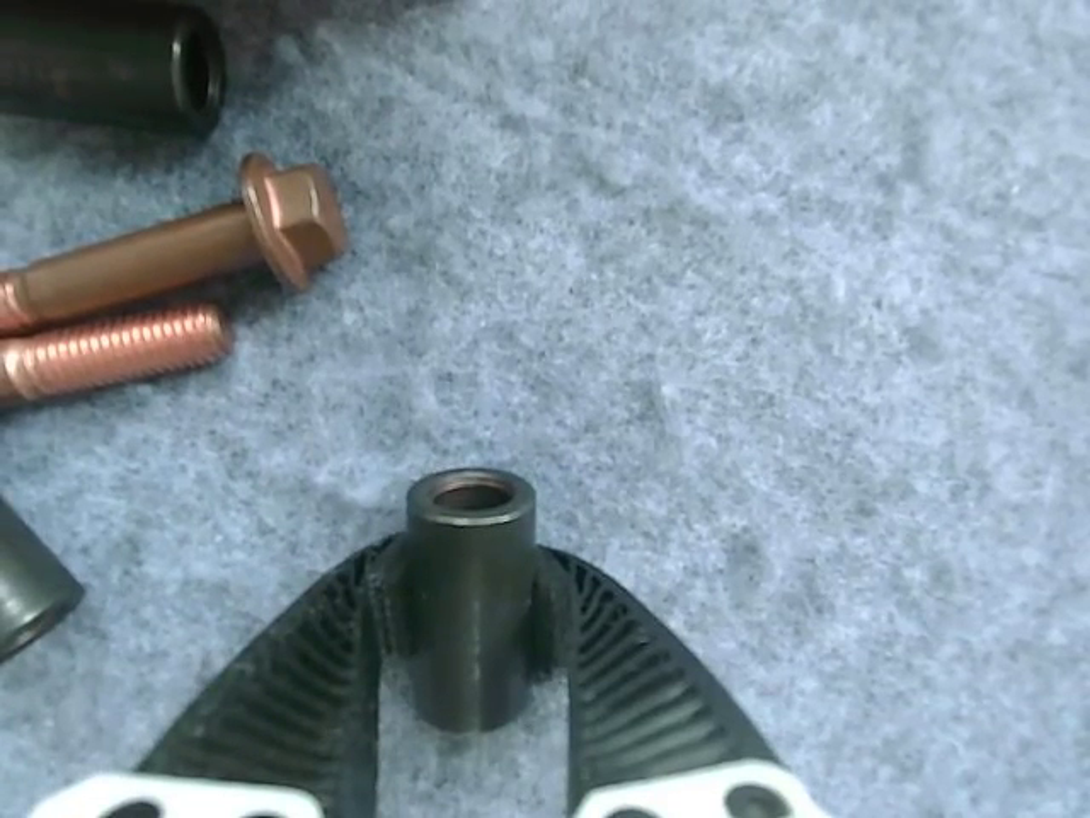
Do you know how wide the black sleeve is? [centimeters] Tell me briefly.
I'd estimate 2.1 cm.
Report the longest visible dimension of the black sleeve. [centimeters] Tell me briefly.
Roughly 3.7 cm.
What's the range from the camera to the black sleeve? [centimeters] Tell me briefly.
It's about 10.5 cm away.
